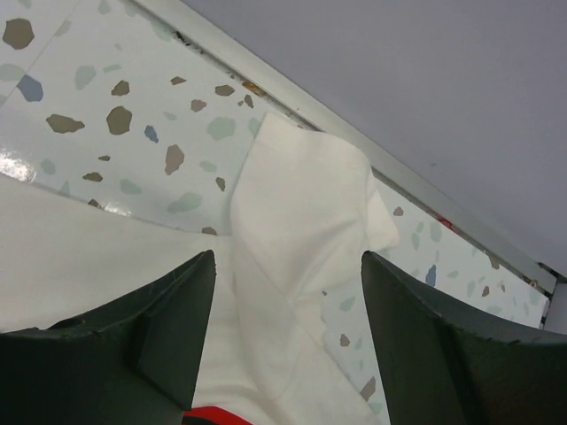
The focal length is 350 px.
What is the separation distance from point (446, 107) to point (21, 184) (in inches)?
10.65

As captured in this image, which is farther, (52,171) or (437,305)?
(52,171)

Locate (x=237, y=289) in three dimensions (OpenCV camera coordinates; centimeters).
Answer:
(-3.8, 5.0, 24.7)

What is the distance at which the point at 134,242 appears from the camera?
8.75 inches

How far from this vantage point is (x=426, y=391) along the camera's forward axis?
7.9 cm

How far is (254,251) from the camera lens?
253 millimetres

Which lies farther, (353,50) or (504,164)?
(504,164)

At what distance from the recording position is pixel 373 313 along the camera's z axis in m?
0.128

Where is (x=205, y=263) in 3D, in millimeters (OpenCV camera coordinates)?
(-32, 17, 132)

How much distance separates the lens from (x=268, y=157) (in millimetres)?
260

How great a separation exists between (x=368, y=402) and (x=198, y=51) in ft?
1.009

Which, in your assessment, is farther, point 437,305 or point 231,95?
point 231,95

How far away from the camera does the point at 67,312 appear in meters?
0.207

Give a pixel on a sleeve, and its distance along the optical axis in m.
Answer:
(301, 187), 0.270 m

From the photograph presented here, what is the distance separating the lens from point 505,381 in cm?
5.4

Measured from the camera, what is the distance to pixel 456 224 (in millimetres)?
357

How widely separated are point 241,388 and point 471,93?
0.818ft

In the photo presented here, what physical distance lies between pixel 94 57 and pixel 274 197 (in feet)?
0.481
